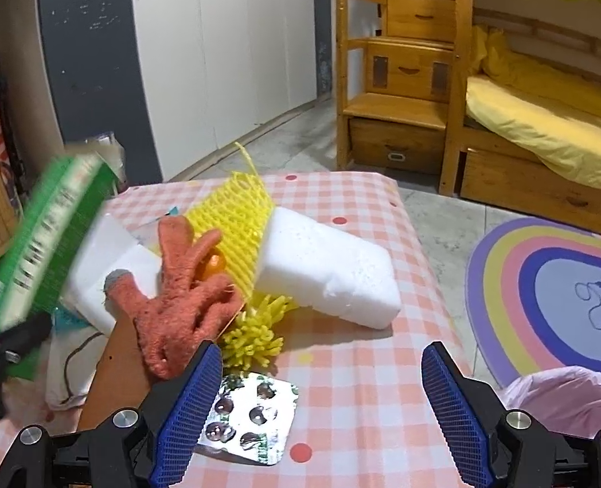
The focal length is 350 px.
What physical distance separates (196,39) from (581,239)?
5.674 feet

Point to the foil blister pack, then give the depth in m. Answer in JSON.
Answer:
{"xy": [254, 420], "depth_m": 0.185}

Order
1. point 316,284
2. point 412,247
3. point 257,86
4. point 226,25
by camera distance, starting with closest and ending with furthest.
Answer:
point 316,284 → point 412,247 → point 226,25 → point 257,86

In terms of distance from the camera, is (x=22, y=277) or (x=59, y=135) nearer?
(x=22, y=277)

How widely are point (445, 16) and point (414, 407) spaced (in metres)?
1.917

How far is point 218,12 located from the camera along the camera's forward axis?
1.342m

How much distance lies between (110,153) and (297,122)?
81.40 inches

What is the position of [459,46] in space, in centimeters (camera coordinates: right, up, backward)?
(51.9, 66.9, -96.5)

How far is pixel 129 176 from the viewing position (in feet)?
3.955

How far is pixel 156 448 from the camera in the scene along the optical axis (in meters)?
0.067

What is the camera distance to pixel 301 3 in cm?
189.5

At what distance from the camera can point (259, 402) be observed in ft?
0.639

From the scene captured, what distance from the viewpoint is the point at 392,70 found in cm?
141.6

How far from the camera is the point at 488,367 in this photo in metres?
0.655

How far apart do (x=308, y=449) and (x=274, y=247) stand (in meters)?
0.124

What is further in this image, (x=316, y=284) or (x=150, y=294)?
(x=150, y=294)

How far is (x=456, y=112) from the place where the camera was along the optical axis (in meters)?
1.095

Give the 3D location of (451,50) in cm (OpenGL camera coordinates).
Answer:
(64.0, 85.3, -127.1)

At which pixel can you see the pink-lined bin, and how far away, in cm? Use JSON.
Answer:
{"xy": [586, 402], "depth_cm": 32.2}
